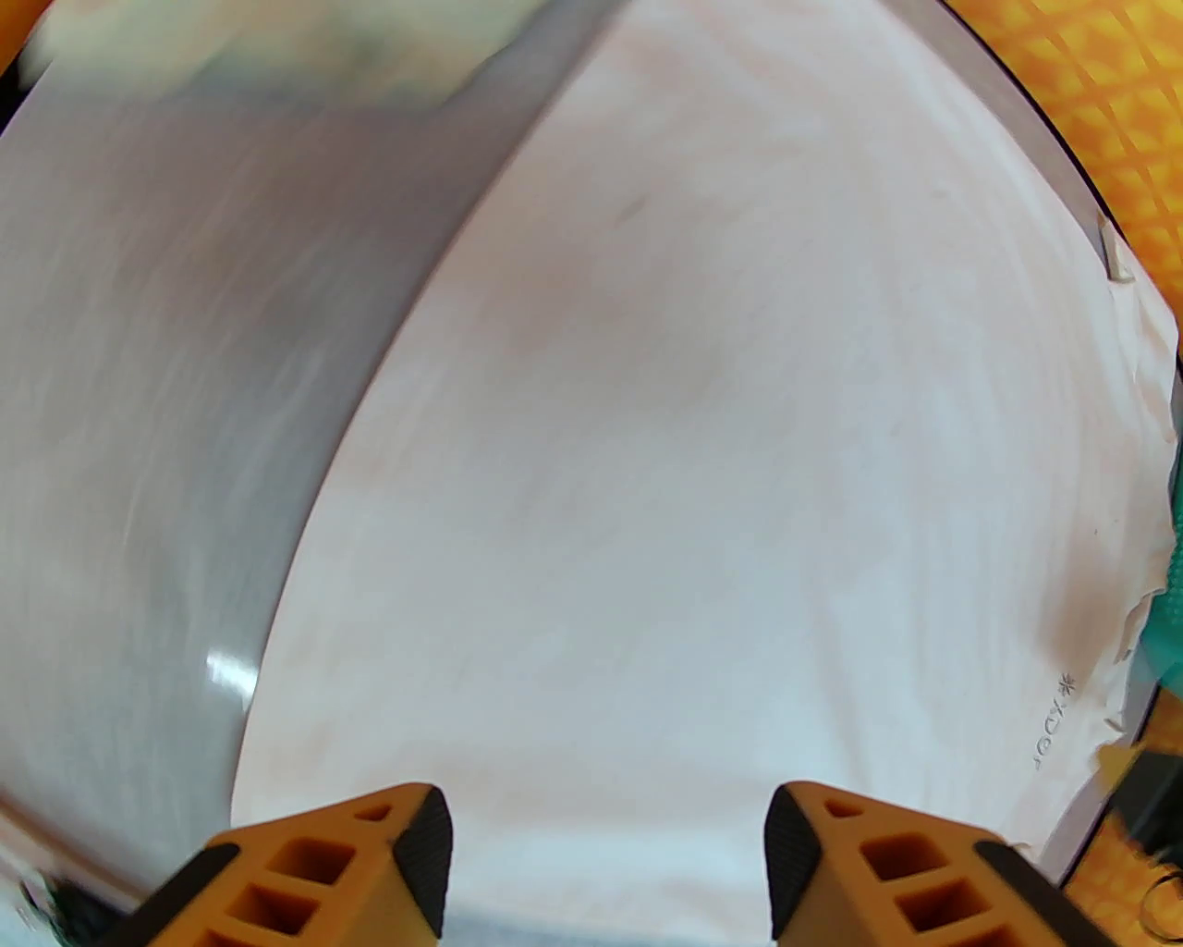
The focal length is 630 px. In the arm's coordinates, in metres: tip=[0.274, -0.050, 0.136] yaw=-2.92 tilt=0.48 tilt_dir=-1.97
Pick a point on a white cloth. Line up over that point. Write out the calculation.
White cloth: pixel (758, 455)
Where the gripper would land: (452, 590)
Offset right in the image: about 0.122 m
Offset up in the image: about 0.046 m
Image right, in the arm's axes = (cos(yaw), sin(yaw)) = (cos(-2.92), sin(-2.92)) = (-0.976, -0.220)
Image up, in the arm's axes = (-sin(yaw), cos(yaw)) = (0.220, -0.976)
Move = offset right * image right + offset up * image up = 0.122 * (-0.976, -0.220) + 0.046 * (0.220, -0.976) = (-0.109, -0.072) m
New position = tip + move = (0.274, -0.050) + (-0.109, -0.072) = (0.165, -0.122) m
Length of the move = sqrt((-0.109)^2 + (-0.072)^2) = 0.131 m
Already lined up (within 0.02 m)? 0.131 >= 0.02, so no
